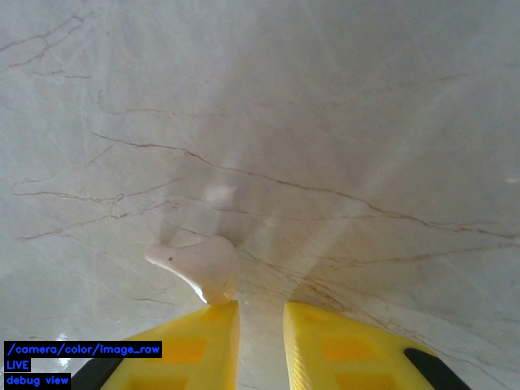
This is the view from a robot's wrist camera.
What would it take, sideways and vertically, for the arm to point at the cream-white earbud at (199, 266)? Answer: 1.6 centimetres left, 1.9 centimetres up.
